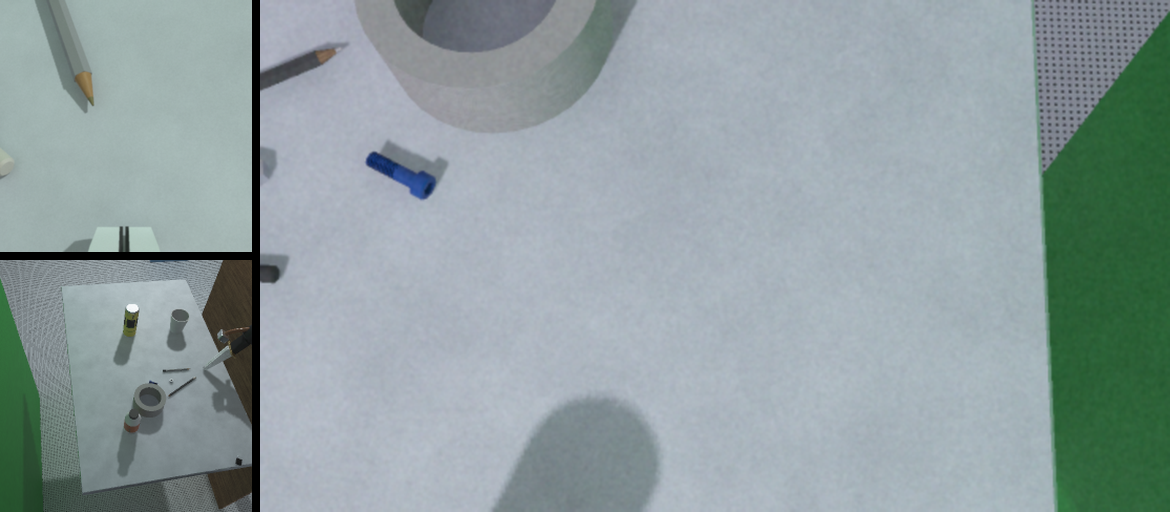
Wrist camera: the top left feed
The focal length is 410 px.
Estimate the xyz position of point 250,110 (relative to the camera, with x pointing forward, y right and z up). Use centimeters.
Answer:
(14.1, 4.4, 0.5)

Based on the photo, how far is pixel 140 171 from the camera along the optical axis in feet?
0.476

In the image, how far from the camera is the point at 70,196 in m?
0.149

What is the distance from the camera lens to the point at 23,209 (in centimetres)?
15.3

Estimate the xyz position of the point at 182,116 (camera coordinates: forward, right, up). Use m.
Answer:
(0.148, 0.021, 0.004)

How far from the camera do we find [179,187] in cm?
13.9

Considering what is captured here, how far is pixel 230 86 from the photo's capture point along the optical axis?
14.7 centimetres

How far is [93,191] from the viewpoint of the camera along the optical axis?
0.484 ft

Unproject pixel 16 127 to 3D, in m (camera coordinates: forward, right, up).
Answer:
(0.168, -0.045, -0.001)

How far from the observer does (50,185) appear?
0.154m

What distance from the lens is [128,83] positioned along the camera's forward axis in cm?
16.0

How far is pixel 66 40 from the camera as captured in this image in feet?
0.552
